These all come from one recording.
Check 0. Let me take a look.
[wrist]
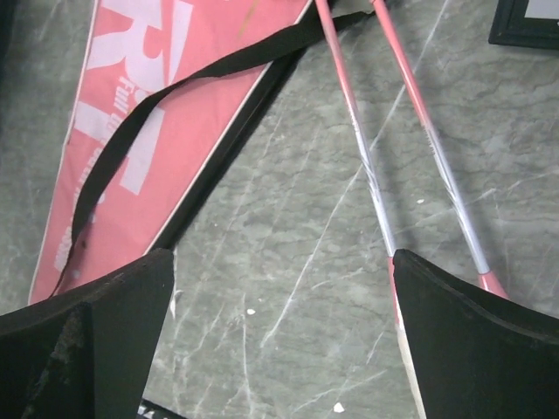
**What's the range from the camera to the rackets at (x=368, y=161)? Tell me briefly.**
Somewhere near 249 mm.

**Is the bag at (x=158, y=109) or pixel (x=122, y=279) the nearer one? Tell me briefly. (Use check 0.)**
Looks like pixel (x=122, y=279).

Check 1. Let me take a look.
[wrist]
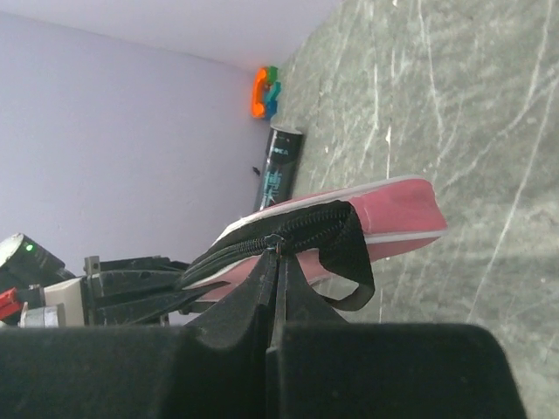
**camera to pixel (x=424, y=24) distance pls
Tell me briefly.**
Depth: 458 mm.

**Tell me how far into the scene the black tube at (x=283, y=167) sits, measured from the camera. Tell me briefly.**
That's 770 mm.

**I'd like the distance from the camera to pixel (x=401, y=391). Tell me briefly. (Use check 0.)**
Pixel (x=401, y=391) sits about 283 mm away.

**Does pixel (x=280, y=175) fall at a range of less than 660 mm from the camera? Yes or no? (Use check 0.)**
Yes

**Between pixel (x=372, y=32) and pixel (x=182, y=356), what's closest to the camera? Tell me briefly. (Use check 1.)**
Pixel (x=182, y=356), I think.

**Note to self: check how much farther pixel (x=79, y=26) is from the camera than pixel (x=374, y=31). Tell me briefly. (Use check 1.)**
About 312 mm further away.

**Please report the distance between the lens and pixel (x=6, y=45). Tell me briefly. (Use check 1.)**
It's 823 mm away.

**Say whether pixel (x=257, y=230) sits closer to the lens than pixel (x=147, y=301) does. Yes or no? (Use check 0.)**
No

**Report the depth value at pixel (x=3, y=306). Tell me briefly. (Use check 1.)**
301 mm, roughly.

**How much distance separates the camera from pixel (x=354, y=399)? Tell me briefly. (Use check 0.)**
It's about 301 mm away.

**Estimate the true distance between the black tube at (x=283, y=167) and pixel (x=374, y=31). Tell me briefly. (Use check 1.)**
roughly 306 mm

